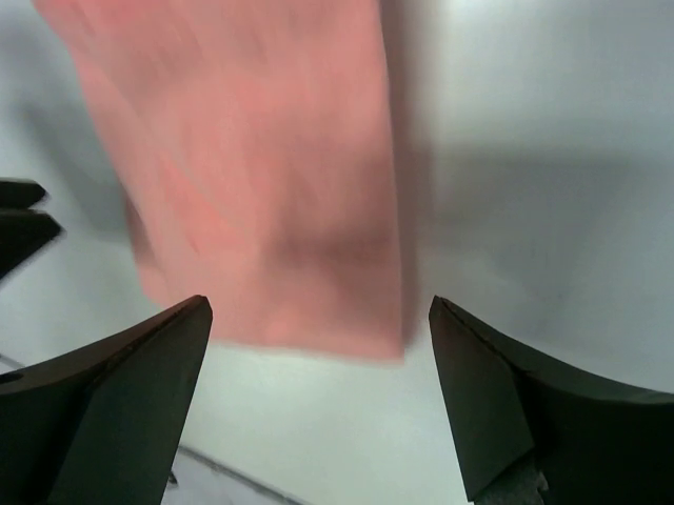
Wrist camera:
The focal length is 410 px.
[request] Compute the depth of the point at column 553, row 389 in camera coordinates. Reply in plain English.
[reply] The point at column 553, row 389 is at a depth of 69 millimeters.
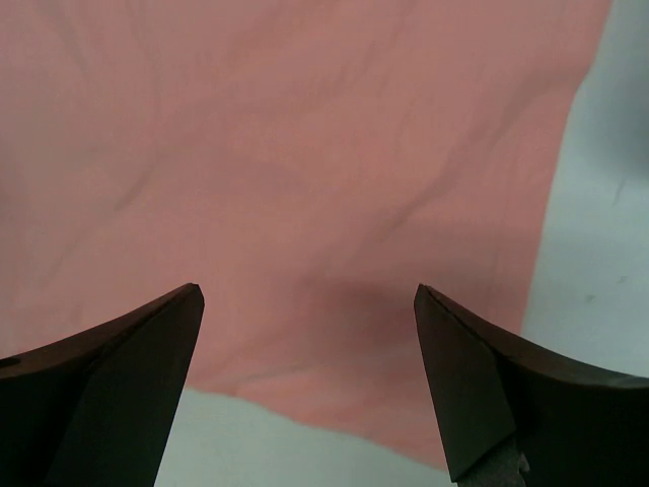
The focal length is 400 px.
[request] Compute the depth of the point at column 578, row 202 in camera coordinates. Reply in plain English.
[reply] The point at column 578, row 202 is at a depth of 255 millimeters.
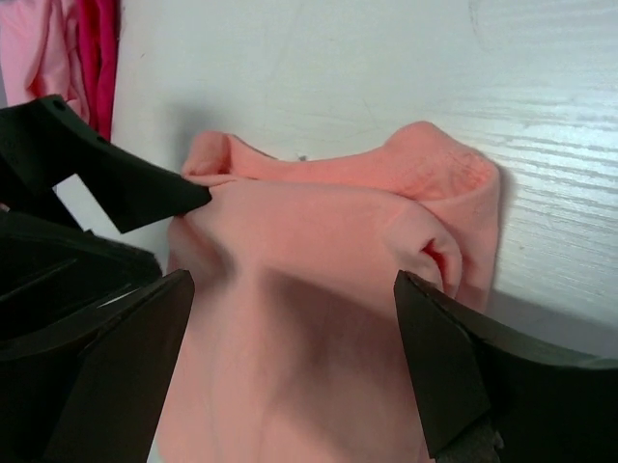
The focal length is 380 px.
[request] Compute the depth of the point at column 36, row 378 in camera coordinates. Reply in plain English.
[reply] The point at column 36, row 378 is at a depth of 65 millimeters.
